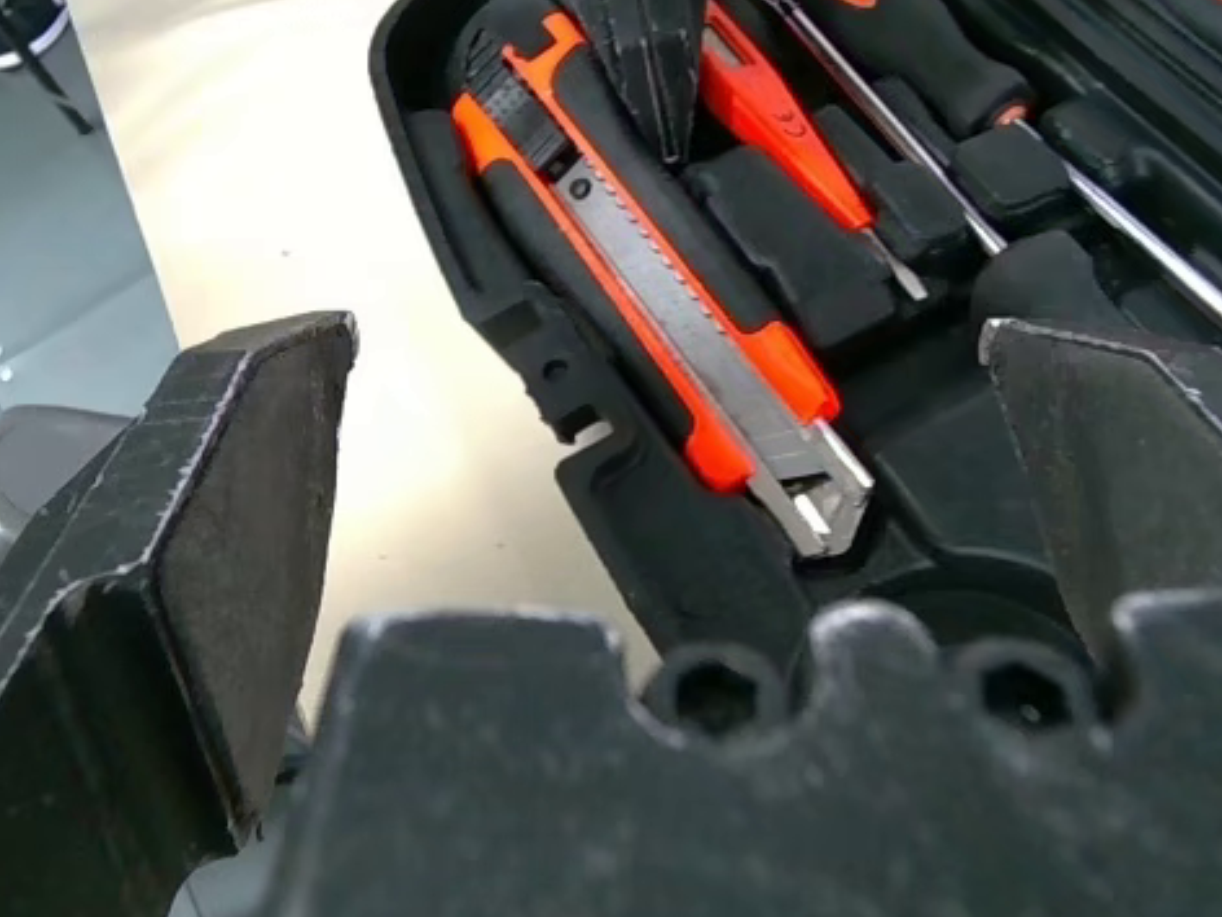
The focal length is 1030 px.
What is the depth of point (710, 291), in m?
0.20
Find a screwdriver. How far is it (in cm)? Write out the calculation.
Location: (596, 216)
Endpoints: (596, 326), (716, 240)
Apparent size = sqrt((716 - 596)**2 + (326 - 240)**2) = 148 px
Real size ~ 3.0 cm
Depth = focal length * real size / apparent size = 1030 * 3.0 / 148 = 20.9 cm
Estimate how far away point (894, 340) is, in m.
0.20
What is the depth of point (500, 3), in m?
0.26
